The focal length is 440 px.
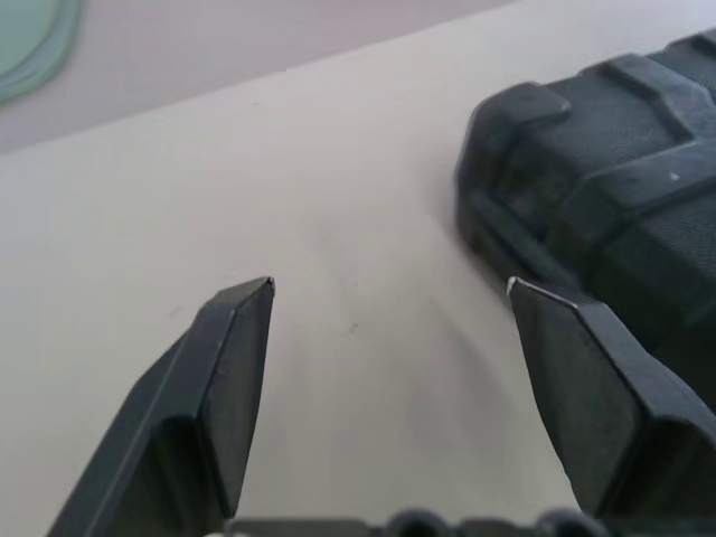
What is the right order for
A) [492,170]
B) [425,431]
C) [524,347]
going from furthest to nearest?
1. [492,170]
2. [425,431]
3. [524,347]

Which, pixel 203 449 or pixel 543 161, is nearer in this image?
pixel 203 449

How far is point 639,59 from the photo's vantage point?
171 mm

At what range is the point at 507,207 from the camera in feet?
0.530

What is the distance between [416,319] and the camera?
0.530 ft

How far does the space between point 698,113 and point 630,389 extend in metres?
0.132

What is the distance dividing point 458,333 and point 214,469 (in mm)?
109

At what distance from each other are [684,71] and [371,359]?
0.161 metres

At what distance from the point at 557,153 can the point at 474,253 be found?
49 mm

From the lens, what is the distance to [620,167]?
135mm

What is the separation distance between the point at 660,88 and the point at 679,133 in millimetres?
24

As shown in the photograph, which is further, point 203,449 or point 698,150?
point 698,150

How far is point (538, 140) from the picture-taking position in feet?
0.491

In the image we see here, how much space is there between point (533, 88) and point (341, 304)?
0.355 feet

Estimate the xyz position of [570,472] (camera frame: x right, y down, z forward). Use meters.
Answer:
(0.037, 0.036, 0.077)

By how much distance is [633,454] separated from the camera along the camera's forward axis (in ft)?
0.203

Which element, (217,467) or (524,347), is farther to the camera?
(524,347)

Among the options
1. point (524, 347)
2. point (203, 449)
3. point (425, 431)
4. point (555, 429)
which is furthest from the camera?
point (425, 431)

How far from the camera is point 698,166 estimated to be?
0.132m

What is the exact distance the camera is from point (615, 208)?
0.127 meters

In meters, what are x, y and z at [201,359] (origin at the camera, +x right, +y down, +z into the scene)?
(-0.023, 0.013, 0.066)

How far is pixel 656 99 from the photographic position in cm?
15.4

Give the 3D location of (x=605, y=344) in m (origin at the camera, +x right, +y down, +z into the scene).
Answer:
(0.038, 0.011, 0.068)
